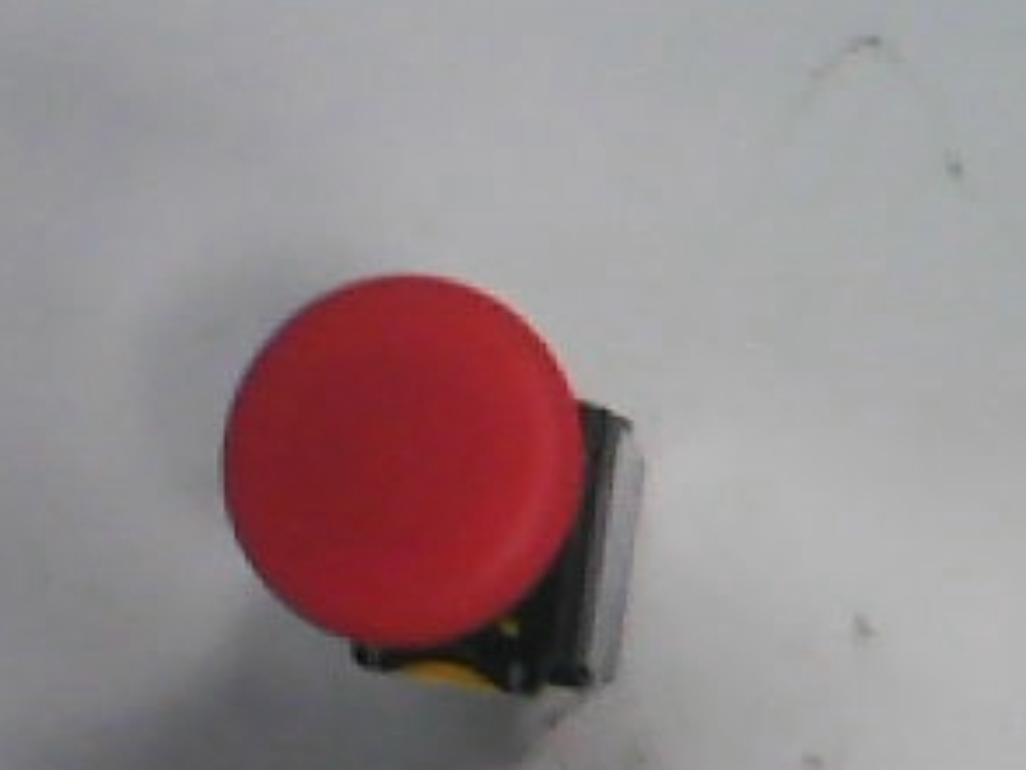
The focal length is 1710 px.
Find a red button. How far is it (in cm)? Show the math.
Location: (400, 435)
Opposite edges: (275, 590), (533, 333)
Span in pixels = sqrt((533 - 275)**2 + (590 - 333)**2) = 364 px
Real span ~ 3.9 cm
Distance from the camera = focal length * real span / span in pixels = 1710 * 3.9 / 364 = 18.3 cm
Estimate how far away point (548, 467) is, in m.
0.18
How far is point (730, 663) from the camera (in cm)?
25.0
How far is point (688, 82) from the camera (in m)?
0.26
